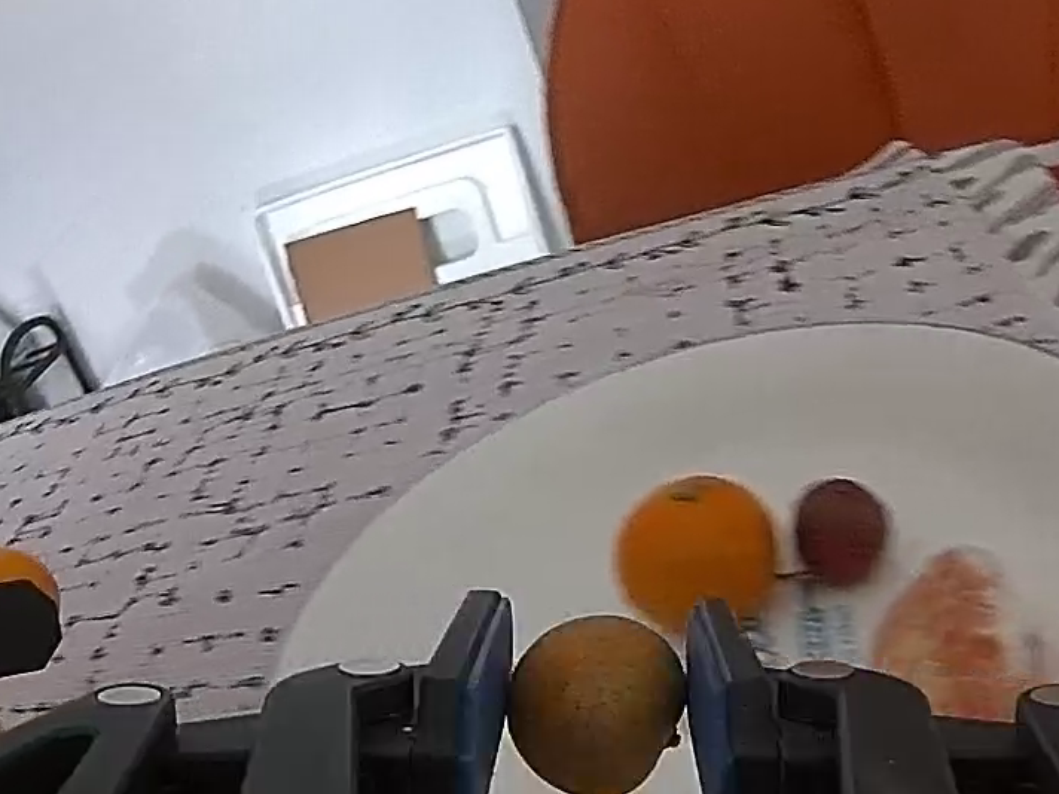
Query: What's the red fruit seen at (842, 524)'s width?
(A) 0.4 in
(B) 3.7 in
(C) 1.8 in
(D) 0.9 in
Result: (D) 0.9 in
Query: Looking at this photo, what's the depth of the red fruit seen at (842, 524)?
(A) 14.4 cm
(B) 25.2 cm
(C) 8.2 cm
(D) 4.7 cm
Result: (B) 25.2 cm
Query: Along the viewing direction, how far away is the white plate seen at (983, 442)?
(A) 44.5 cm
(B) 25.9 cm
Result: (B) 25.9 cm
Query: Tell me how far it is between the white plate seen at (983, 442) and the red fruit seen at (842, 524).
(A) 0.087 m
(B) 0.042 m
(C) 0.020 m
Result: (B) 0.042 m
